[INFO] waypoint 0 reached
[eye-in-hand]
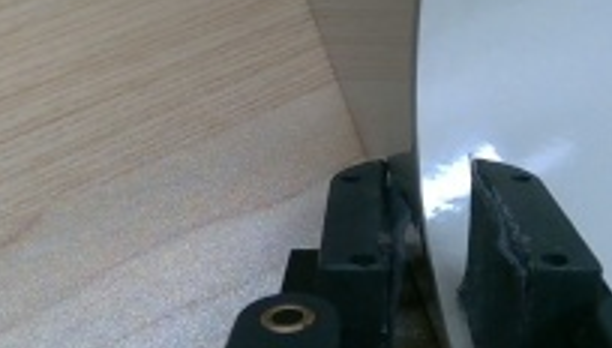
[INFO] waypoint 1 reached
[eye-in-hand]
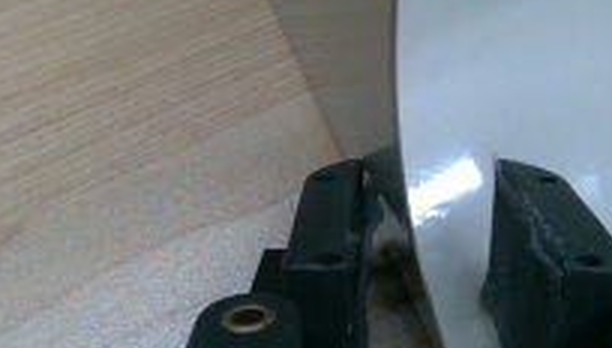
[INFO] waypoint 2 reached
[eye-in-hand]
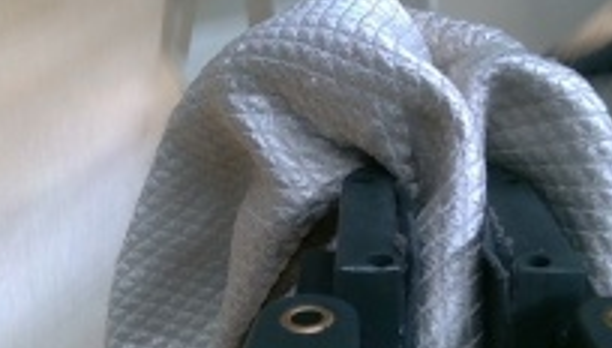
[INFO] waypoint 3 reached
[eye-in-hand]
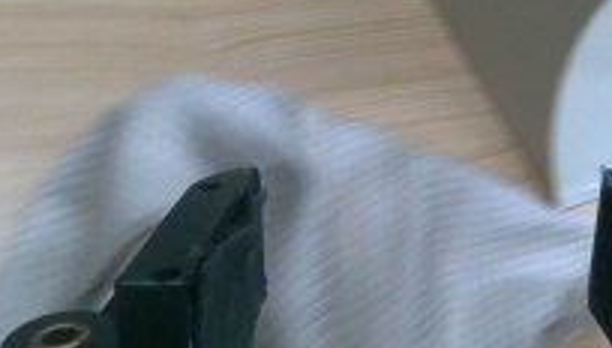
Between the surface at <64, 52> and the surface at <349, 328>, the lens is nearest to the surface at <349, 328>.
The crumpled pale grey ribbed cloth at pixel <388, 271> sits 19 centimetres from the camera.
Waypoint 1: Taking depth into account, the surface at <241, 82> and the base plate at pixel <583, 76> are 7 centimetres apart.
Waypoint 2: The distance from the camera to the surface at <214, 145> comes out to 11 centimetres.
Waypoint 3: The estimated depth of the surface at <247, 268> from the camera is 9 centimetres.
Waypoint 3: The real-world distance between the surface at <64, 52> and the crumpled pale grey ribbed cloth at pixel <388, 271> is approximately 12 centimetres.
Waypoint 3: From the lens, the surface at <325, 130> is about 20 centimetres away.
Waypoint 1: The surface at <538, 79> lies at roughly 13 centimetres from the camera.
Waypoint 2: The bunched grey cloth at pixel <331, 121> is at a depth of 10 centimetres.
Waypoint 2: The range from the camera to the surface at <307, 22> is 10 centimetres.
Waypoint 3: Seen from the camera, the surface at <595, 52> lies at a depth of 24 centimetres.
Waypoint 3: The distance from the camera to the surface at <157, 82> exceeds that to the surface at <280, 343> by 4 centimetres.
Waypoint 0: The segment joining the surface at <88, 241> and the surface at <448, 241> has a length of 6 centimetres.
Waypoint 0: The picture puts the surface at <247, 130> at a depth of 13 centimetres.
